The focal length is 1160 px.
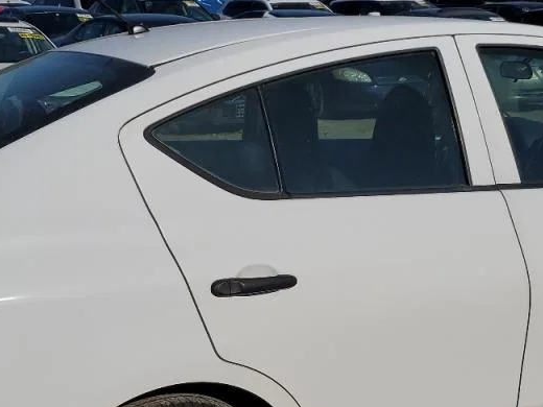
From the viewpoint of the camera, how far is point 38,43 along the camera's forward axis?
1448 cm

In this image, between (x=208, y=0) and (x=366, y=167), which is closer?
(x=366, y=167)

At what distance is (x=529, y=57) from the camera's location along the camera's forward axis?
3.95m

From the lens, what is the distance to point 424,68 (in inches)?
147

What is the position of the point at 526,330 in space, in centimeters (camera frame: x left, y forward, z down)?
(-81, 364, 40)

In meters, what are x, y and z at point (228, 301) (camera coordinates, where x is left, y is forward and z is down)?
(0.12, 3.15, 0.27)

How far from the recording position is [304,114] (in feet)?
11.5

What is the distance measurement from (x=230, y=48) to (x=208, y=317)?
88 centimetres

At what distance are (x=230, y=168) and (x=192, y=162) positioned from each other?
0.12 meters

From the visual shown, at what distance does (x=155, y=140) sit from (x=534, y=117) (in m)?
1.41

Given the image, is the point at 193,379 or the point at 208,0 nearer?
the point at 193,379

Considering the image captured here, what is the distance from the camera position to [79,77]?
140 inches

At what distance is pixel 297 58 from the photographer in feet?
11.5

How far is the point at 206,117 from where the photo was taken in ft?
10.9

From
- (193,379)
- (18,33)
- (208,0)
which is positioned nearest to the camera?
(193,379)

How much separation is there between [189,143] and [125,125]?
19 centimetres

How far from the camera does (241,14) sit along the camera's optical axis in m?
27.7

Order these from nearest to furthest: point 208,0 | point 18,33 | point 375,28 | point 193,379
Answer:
point 193,379, point 375,28, point 18,33, point 208,0

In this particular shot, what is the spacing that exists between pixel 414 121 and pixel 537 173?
1.49ft

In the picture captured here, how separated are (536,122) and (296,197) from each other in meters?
1.04

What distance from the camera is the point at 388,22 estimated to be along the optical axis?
3878 millimetres

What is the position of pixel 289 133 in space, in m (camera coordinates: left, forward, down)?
(-0.05, 3.45, -0.21)
